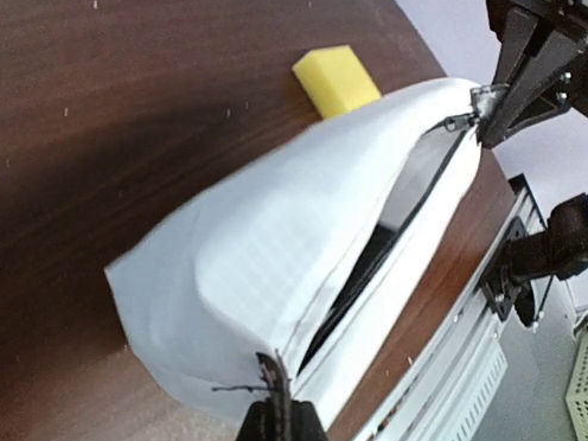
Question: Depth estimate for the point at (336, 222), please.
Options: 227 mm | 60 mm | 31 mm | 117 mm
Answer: 117 mm

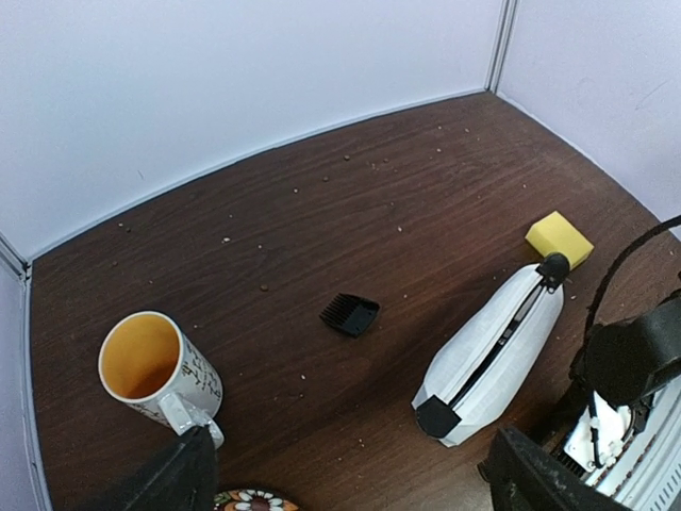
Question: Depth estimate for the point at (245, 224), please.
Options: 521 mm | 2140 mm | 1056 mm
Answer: 521 mm

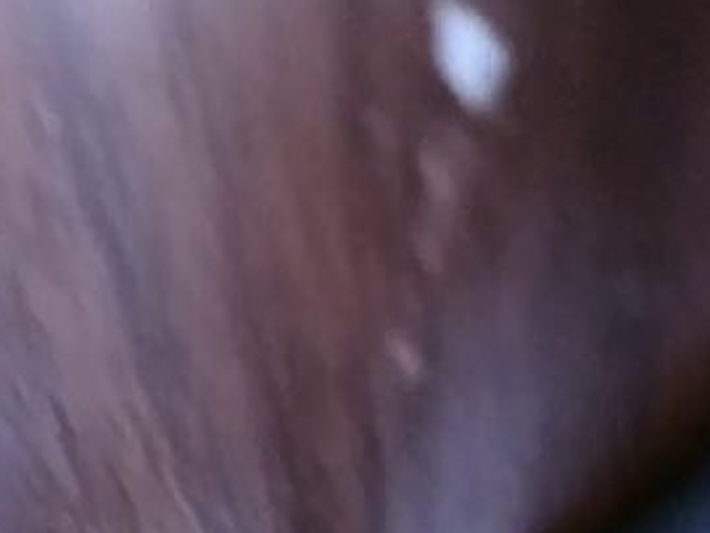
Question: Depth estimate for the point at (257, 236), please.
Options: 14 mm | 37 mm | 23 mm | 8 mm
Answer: 37 mm

